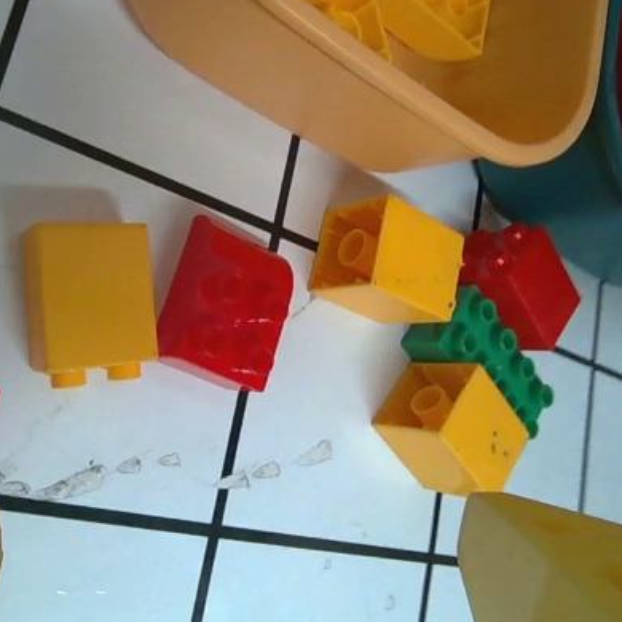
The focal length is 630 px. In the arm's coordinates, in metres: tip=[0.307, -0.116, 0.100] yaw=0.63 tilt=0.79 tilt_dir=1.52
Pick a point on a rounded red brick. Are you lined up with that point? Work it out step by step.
Rounded red brick: pixel (224, 302)
Where the gripper would land if lowered vertically: (44, 453)
Offset right in the image ~ 0.044 m
Offset up in the image ~ 0.042 m
Image right, in the arm's axes = (cos(yaw), sin(yaw)) = (cos(0.63), sin(0.63)) = (0.808, 0.589)
Image up, in the arm's axes = (-sin(yaw), cos(yaw)) = (-0.589, 0.808)
Move = offset right * image right + offset up * image up = 0.044 * (0.808, 0.589) + 0.042 * (-0.589, 0.808) = (0.011, 0.060) m
New position = tip + move = (0.307, -0.116) + (0.011, 0.060) = (0.318, -0.056) m
Length of the move = sqrt(0.011**2 + 0.060**2) = 0.061 m
Lined up (within 0.02 m)? 0.061 >= 0.02, so no
